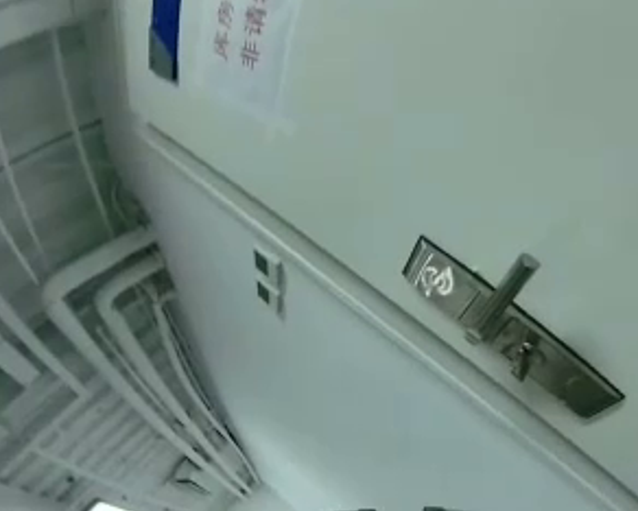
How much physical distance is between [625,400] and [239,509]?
210.83 inches

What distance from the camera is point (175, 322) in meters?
2.069

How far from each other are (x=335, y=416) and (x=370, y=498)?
73.0cm

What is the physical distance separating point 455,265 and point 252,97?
1.455 ft

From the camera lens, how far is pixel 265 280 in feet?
3.144

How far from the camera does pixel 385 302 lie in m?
0.605

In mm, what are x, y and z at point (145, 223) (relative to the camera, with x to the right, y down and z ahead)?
(-802, -170, 1557)

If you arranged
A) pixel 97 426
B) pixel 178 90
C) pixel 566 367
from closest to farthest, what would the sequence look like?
pixel 566 367 → pixel 178 90 → pixel 97 426

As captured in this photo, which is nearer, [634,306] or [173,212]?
[634,306]

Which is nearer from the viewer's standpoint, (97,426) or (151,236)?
(151,236)

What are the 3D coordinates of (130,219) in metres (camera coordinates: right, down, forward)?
(-0.885, -0.198, 1.567)

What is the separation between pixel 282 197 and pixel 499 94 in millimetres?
418

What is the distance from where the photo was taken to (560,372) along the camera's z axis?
349mm

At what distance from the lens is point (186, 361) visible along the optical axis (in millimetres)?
2270

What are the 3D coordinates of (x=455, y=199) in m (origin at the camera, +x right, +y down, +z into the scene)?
(0.164, -0.075, 0.395)

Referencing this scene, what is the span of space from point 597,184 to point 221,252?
3.301 feet

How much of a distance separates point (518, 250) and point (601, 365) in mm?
192

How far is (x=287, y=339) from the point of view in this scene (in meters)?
1.049

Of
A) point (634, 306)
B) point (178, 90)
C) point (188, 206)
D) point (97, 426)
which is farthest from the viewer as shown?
point (97, 426)

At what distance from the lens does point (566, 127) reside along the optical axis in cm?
27.2

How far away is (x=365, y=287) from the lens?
63.1 cm

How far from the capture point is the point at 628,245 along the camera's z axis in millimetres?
256

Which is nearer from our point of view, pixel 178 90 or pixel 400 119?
pixel 400 119
